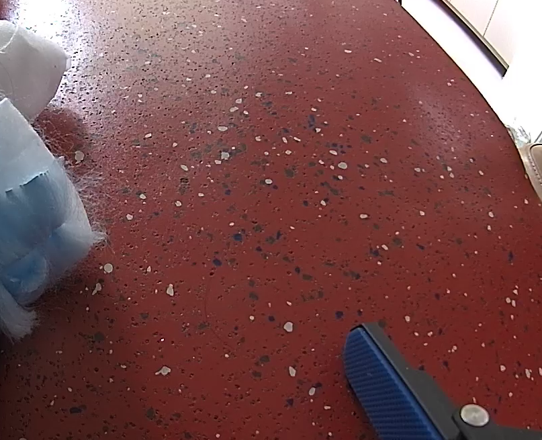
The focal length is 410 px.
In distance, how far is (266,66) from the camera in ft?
0.621

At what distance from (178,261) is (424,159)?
0.113 m

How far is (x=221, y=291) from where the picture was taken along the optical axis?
0.121 metres

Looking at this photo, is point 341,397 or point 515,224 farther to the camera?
point 515,224

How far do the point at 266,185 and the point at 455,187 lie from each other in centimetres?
8.3

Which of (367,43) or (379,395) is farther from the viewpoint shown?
(367,43)

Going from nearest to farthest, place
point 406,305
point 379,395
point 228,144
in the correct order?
point 379,395 < point 406,305 < point 228,144

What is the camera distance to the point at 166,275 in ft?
0.394

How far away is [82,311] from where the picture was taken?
0.353 feet

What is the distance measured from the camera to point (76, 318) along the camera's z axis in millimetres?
106

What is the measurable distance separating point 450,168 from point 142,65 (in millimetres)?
148

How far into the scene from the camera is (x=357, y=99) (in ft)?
0.610

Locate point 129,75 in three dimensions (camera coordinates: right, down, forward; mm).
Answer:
(-61, -66, 170)

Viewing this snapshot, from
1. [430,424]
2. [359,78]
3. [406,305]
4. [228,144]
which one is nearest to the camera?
[430,424]

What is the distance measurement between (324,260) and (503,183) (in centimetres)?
10.6

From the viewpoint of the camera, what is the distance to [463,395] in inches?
4.51

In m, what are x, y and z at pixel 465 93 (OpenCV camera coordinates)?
(0.114, -0.068, 0.209)

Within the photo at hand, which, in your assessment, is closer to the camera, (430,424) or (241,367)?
(430,424)

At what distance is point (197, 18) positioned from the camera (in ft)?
0.684

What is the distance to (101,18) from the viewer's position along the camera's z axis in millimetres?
198

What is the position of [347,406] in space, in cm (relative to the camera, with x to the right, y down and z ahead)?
(2.4, 5.2, 10.8)

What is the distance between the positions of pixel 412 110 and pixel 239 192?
0.337ft

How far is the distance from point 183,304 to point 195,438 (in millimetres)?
39
